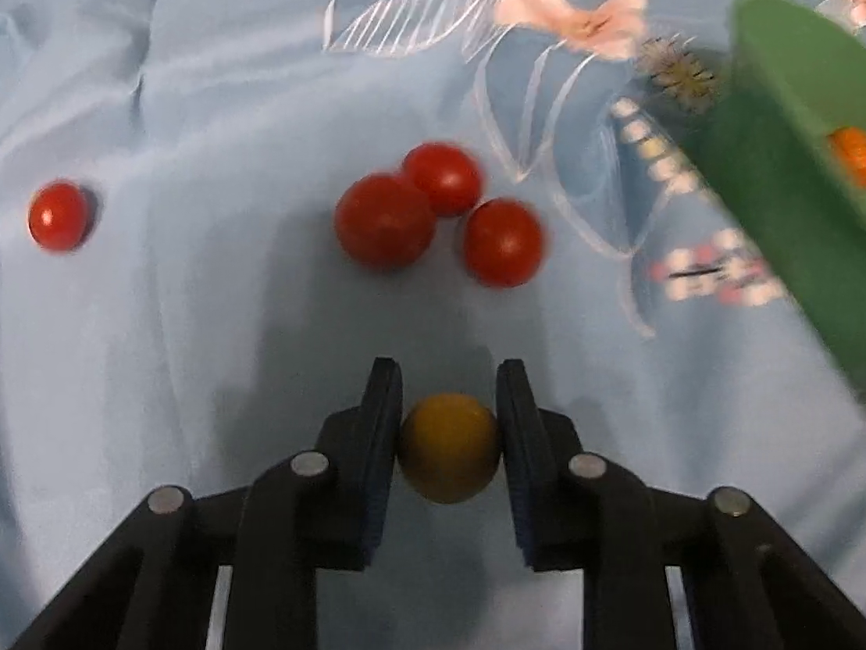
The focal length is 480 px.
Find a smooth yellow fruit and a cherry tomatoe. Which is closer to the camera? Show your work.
Smooth yellow fruit: at (450, 440), depth ≈ 9.6 cm
Cherry tomatoe: at (502, 242), depth ≈ 14.8 cm
Comparison: 9.6 < 14.8
Closer: smooth yellow fruit
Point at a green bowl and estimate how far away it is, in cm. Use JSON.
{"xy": [845, 249], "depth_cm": 10.7}
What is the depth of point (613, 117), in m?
0.170
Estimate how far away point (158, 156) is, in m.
0.169
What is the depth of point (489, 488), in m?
0.126
